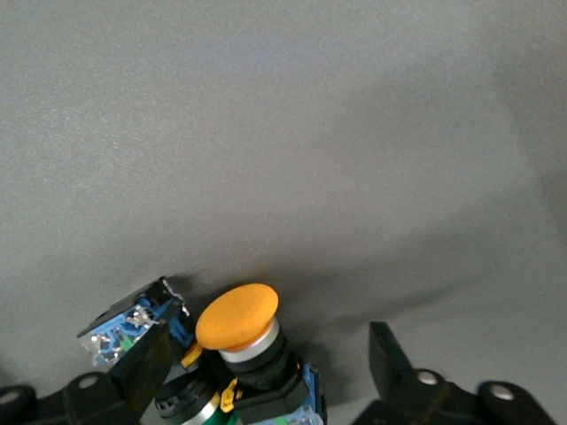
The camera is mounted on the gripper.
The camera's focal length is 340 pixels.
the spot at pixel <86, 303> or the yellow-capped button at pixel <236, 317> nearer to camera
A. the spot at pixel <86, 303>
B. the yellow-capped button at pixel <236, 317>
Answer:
B. the yellow-capped button at pixel <236, 317>
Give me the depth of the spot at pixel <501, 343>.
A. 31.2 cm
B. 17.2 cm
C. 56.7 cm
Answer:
B. 17.2 cm
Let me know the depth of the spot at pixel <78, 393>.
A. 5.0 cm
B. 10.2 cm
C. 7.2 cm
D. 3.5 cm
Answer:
B. 10.2 cm
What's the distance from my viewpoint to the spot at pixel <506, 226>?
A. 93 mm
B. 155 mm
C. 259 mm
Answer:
B. 155 mm
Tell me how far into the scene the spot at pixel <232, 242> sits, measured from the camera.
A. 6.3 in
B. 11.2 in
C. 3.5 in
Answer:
A. 6.3 in
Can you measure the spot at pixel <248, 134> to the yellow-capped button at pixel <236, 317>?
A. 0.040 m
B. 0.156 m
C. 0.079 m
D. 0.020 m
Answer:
C. 0.079 m
